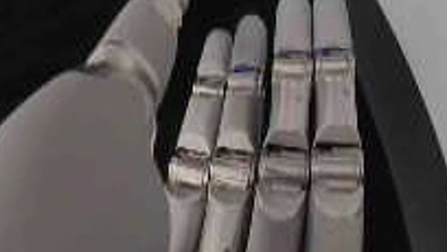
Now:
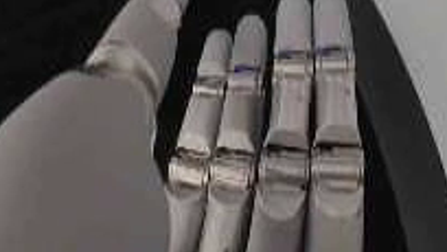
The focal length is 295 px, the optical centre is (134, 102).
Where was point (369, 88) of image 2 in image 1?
[373, 92]
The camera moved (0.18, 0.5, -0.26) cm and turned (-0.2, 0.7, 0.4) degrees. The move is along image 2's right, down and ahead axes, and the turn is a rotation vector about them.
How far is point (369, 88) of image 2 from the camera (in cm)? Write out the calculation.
In image 1: (373, 92)
Lens distortion: too large to triangulate
Estimated depth: about 23.4 cm
